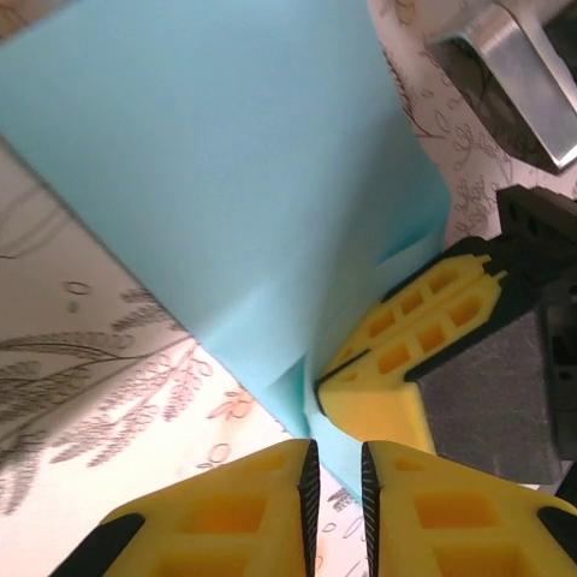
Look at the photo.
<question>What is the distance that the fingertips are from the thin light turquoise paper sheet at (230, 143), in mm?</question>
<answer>About 76 millimeters</answer>
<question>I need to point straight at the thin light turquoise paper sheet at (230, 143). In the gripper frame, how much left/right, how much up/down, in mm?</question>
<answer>Left 26 millimeters and up 54 millimeters</answer>
